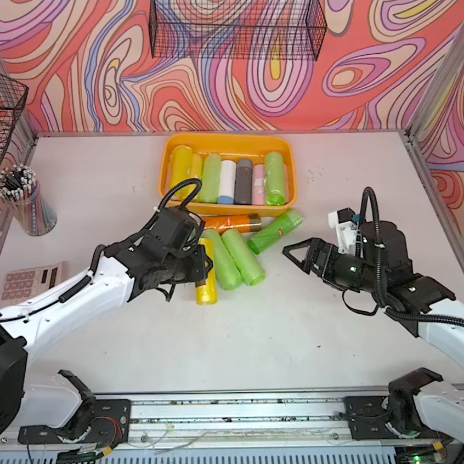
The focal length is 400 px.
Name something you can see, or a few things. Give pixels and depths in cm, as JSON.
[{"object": "pink trash bag roll", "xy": [258, 170], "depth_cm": 107.9}, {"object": "white blue trash bag roll", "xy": [227, 193], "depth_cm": 104.3}, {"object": "grey trash bag roll", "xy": [244, 169], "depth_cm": 108.7}, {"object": "cup of pens", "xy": [20, 190], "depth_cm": 87.2}]
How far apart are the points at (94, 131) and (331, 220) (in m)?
0.790
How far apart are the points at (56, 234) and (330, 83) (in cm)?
84.6
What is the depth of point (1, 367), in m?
0.406
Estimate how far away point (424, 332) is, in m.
0.571
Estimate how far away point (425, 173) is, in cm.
118.6
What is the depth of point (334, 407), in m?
0.773
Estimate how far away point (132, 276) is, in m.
0.572
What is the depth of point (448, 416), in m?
0.582
